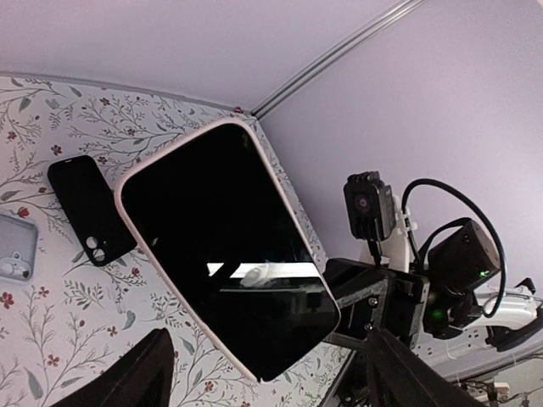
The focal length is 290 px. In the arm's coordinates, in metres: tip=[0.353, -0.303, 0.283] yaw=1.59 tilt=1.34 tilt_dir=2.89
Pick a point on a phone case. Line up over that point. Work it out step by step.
Phone case: pixel (217, 342)
Spot straight below the gripper: (77, 368)
Error right in the picture ~ 0.019 m
Error up in the picture ~ 0.015 m
Picture right, in the arm's axes = (cos(yaw), sin(yaw)) = (cos(1.59), sin(1.59)) = (-0.019, 1.000)
Picture up, in the arm's axes = (-sin(yaw), cos(yaw)) = (-1.000, -0.019)
Move = error right * picture right + error up * picture up = 0.019 * (-0.019, 1.000) + 0.015 * (-1.000, -0.019) = (-0.015, 0.019) m
Goal = tip + move = (0.353, -0.303) + (-0.015, 0.019) = (0.338, -0.284) m
Length of the move = sqrt((-0.015)**2 + 0.019**2) = 0.024 m
Lined up already (within 0.02 m)? 0.024 >= 0.02, so no
